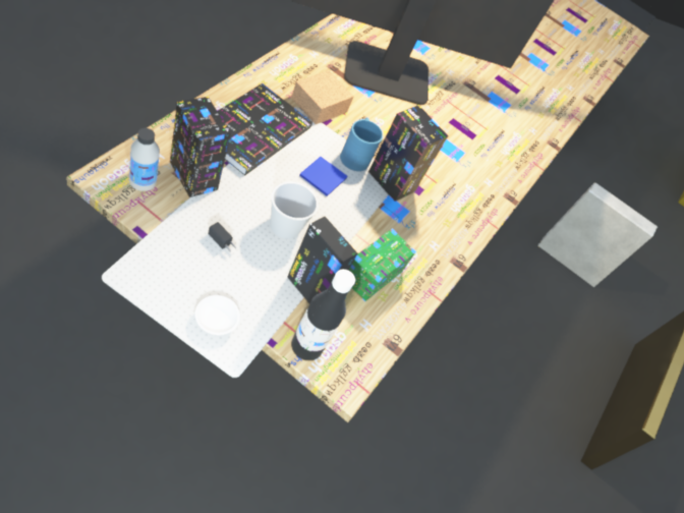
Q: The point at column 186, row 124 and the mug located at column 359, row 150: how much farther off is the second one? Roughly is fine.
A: 0.2 metres
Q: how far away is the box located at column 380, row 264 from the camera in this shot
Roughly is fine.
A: 1.2 metres
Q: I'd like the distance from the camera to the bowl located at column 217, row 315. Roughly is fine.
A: 1.2 metres
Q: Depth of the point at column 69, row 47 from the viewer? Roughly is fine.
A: 2.5 metres
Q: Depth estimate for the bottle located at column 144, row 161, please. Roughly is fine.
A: 1.2 metres
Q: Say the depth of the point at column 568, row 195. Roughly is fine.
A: 2.8 metres
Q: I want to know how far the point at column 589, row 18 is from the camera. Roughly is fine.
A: 2.1 metres
